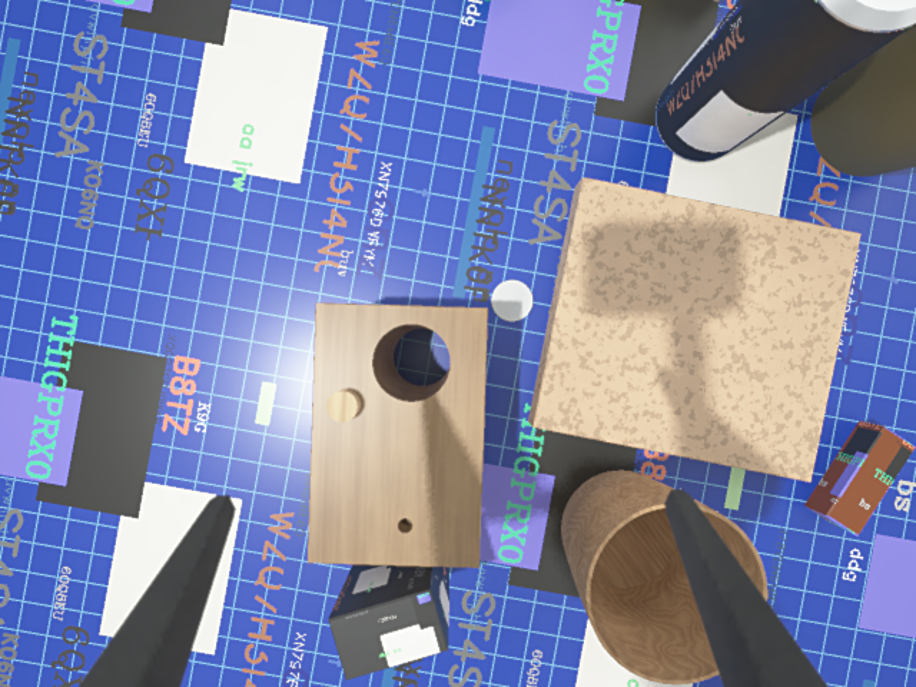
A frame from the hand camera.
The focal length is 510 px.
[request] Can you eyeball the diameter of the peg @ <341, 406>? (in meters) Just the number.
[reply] 0.013
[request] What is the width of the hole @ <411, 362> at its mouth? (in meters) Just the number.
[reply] 0.034
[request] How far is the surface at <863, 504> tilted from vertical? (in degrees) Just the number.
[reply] 90
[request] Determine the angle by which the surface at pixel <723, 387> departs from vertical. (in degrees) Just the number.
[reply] 90
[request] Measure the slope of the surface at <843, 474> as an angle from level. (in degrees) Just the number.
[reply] 89
